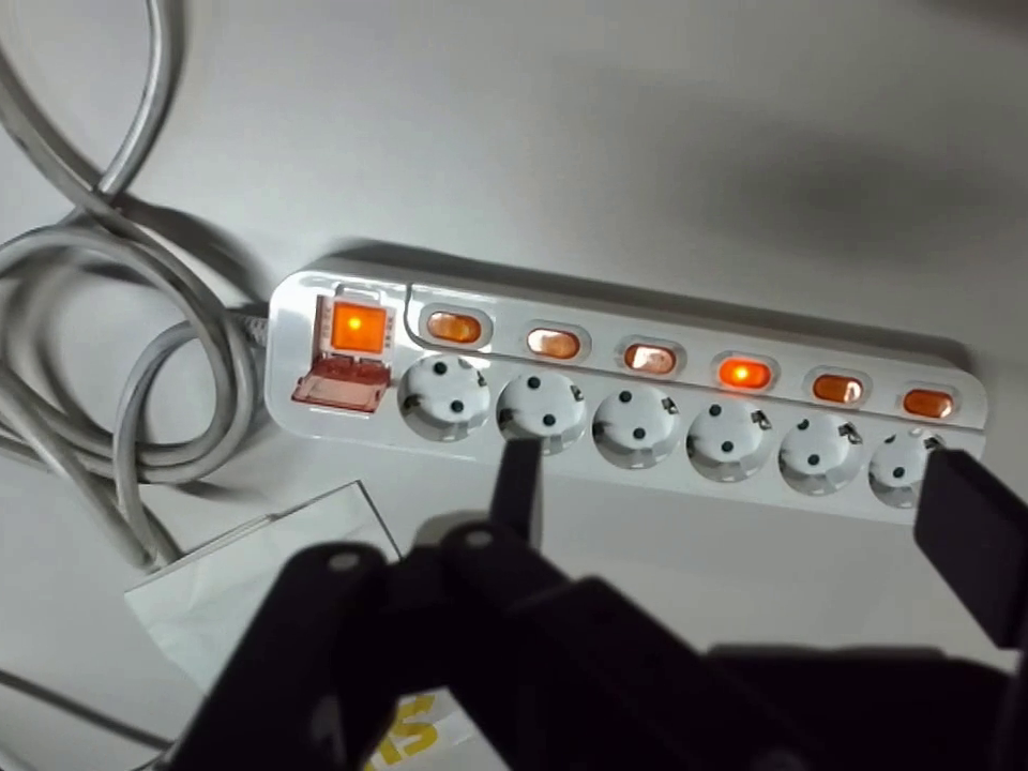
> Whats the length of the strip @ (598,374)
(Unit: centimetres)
31.3 centimetres
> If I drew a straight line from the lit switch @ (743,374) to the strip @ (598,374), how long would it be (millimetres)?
63 millimetres
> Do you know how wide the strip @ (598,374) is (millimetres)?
90 millimetres
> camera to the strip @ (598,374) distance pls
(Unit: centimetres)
33.6 centimetres
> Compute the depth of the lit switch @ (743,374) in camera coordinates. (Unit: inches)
13.4 inches
